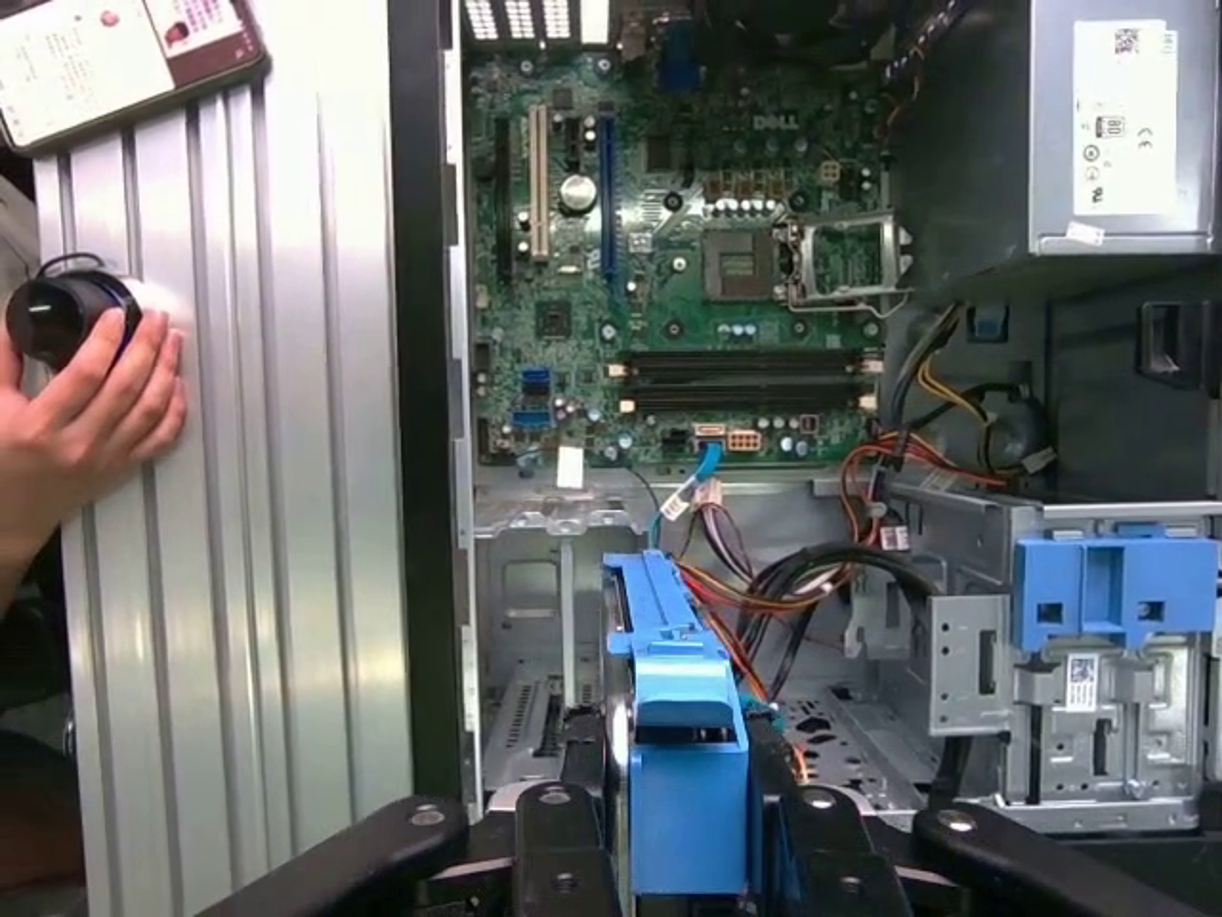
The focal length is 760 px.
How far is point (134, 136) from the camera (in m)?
0.454
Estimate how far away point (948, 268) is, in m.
0.383
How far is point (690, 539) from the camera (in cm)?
46.6
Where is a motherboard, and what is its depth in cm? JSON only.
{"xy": [684, 243], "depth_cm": 44.7}
